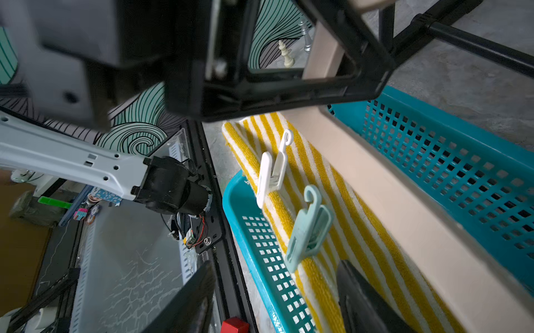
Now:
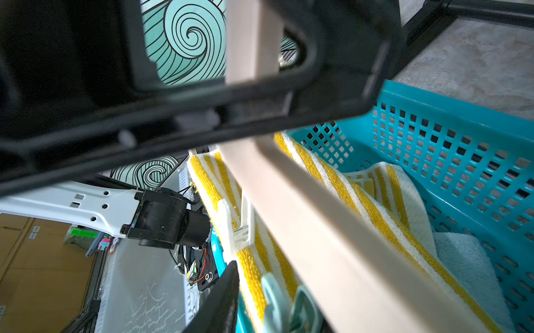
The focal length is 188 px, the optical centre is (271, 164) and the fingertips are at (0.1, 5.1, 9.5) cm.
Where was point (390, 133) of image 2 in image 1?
[377, 125]
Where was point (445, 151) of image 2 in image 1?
[416, 142]
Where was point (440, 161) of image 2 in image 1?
[411, 150]
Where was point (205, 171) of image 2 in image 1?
[239, 135]
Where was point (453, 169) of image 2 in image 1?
[420, 156]
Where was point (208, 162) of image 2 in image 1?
[239, 128]
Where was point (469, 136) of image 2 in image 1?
[434, 132]
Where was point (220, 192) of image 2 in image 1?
[253, 152]
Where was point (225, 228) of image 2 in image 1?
[265, 173]
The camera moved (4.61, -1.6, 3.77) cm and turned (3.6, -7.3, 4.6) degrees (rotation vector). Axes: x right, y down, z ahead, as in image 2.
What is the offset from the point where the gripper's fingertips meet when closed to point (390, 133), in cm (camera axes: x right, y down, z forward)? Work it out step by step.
Same point in image 1: (377, 125)
Lens distortion: small, but non-square pixels can throw off triangulation
Estimated depth ≈ 22.0 cm
Right of the camera ≈ 13.8 cm
Down from the camera ≈ -3.4 cm
Offset = (right, down, depth) − fingertips = (13.8, -3.4, 22.0) − (0.1, 5.1, 9.5) = (13.7, -8.5, 12.5) cm
Between the fingers? no
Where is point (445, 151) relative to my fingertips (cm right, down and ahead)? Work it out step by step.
Same point in image 1: (416, 142)
Lens distortion: small, but non-square pixels can throw off triangulation
Estimated depth ≈ 17.4 cm
Right of the camera = (x − centre x) × depth ÷ focal length = (445 − 271) × 17.4 ÷ 188 = 16.1 cm
Down from the camera = (y − centre y) × depth ÷ focal length = (151 − 164) × 17.4 ÷ 188 = -1.2 cm
Offset = (right, down, depth) − fingertips = (16.1, -1.2, 17.4) − (0.1, 5.1, 9.5) = (16.0, -6.3, 7.9) cm
Between the fingers? no
